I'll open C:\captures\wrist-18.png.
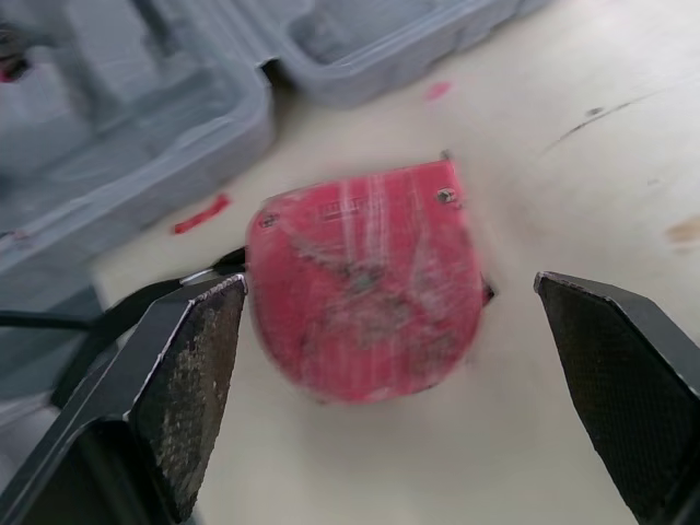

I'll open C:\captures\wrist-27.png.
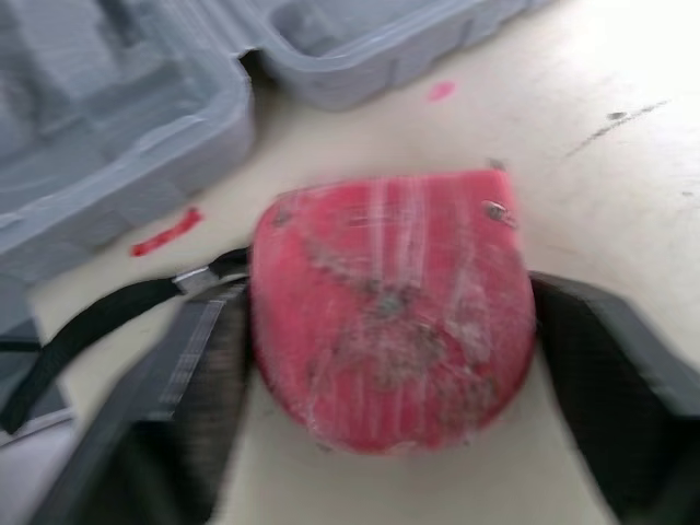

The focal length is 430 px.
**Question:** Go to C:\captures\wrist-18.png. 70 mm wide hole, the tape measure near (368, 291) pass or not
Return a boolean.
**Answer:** True

